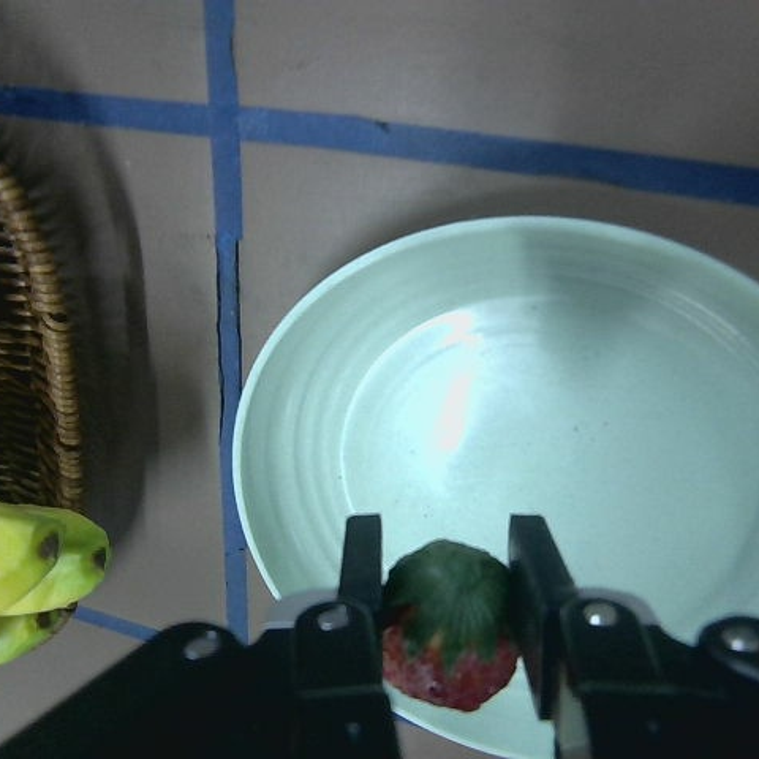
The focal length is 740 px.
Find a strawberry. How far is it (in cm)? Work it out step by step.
Location: (451, 652)
Endpoints: (449, 541), (449, 707)
Size in pixels = 707 − 541 = 166 px
True size ≈ 3.0 cm
Distance = focal length × true size / size in pixels = 740 × 3.0 / 166 = 13.4 cm
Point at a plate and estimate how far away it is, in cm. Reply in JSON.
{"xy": [589, 375], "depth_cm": 21.9}
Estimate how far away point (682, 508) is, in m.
0.229
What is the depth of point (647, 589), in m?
0.245
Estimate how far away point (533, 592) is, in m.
0.126
